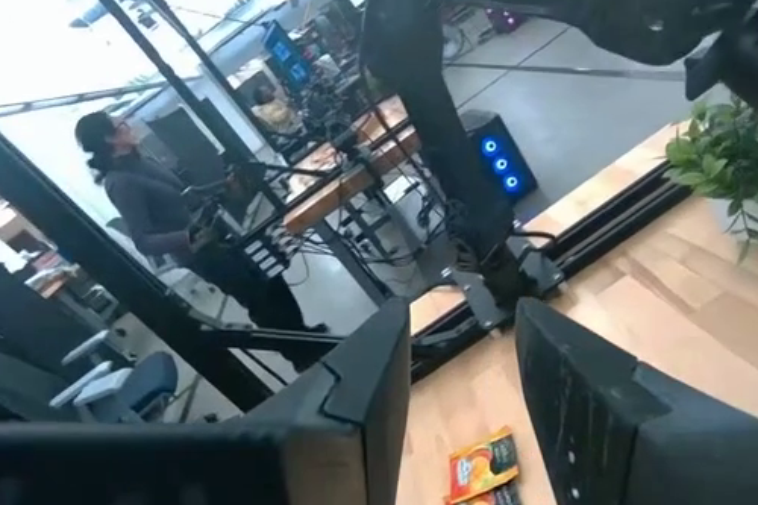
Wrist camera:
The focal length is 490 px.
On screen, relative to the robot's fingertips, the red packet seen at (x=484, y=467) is lower.
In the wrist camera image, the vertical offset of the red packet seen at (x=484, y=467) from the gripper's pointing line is 327 millimetres down.
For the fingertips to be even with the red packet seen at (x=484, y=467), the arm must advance 287 millimetres.
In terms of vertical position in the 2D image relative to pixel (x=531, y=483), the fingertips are further up.
